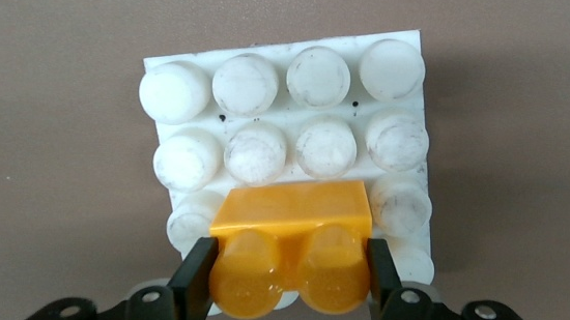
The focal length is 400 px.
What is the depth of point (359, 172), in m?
0.194
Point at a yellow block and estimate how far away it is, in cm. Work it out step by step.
Pixel: (291, 236)
Endpoints: (219, 253), (365, 245)
Apparent size = √((365 − 219)² + (253 − 245)²) = 146 px
True size ≈ 5.2 cm
Depth = focal length × true size ÷ apparent size = 400 × 5.2 ÷ 146 = 14.2 cm
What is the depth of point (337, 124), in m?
0.182
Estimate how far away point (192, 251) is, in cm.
14.5
